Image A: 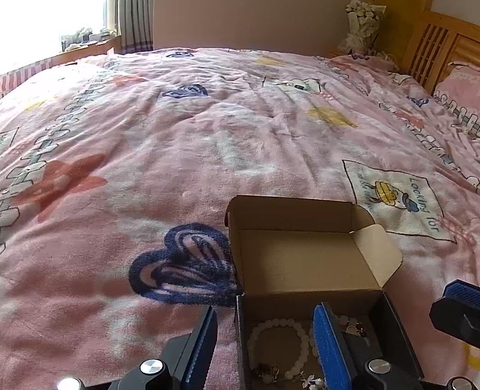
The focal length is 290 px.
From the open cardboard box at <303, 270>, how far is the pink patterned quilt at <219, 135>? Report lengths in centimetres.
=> 32.4 centimetres.
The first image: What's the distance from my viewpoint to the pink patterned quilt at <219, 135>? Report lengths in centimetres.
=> 51.6 centimetres.
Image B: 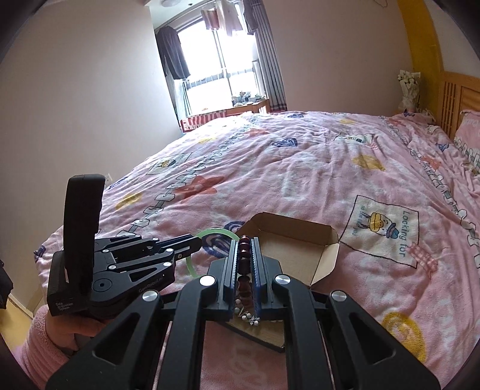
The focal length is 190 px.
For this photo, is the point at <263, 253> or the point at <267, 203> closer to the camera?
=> The point at <263, 253>.
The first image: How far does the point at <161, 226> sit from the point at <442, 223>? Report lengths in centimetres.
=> 42.5 centimetres.
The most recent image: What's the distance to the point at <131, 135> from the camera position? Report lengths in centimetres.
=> 160.0 centimetres.
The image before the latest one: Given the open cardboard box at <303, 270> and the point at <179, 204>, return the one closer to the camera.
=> The open cardboard box at <303, 270>.
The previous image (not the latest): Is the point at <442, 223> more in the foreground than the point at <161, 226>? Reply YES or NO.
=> NO.
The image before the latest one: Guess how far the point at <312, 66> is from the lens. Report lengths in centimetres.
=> 111.0 centimetres.
